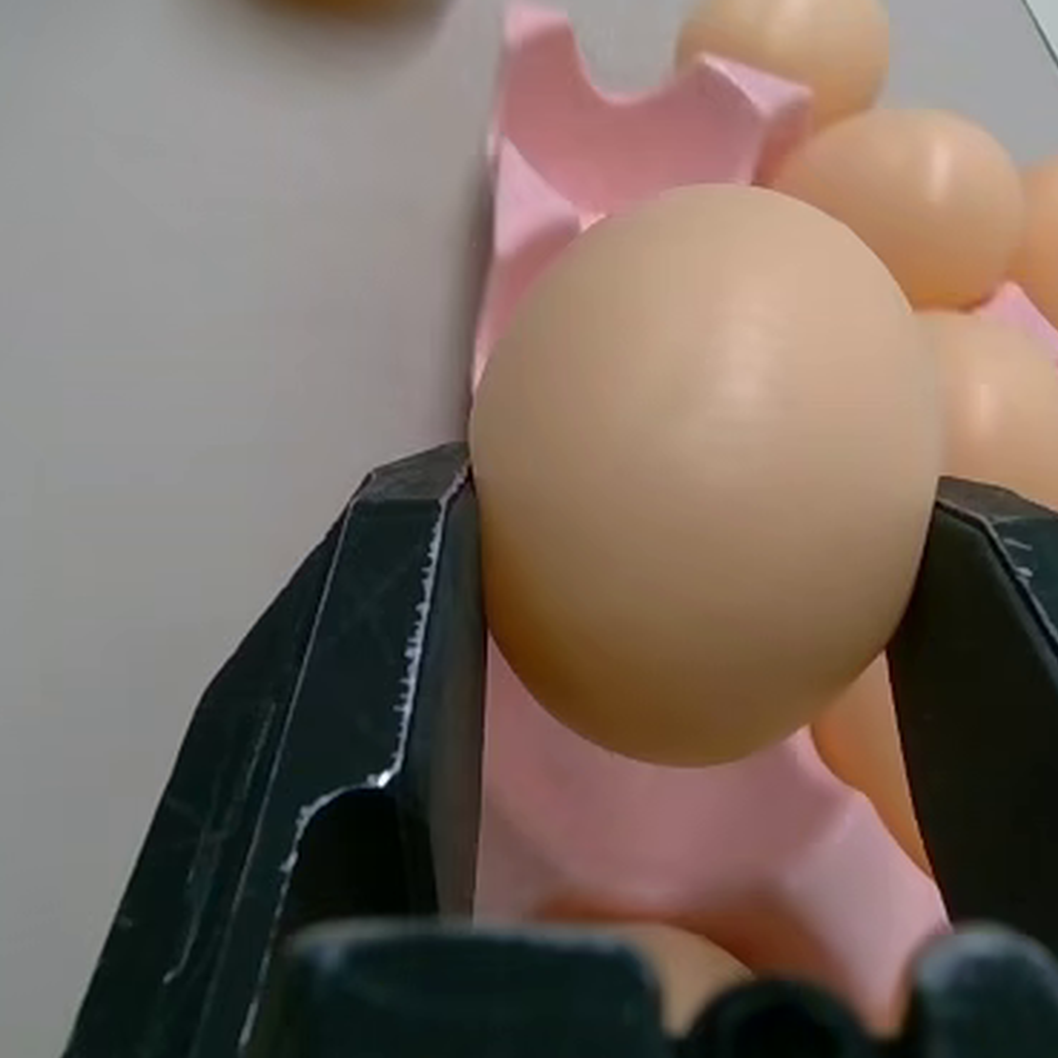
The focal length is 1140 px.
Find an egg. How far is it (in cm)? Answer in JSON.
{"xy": [706, 422], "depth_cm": 8.2}
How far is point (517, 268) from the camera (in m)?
0.161
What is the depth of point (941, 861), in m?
0.084
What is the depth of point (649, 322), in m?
0.087
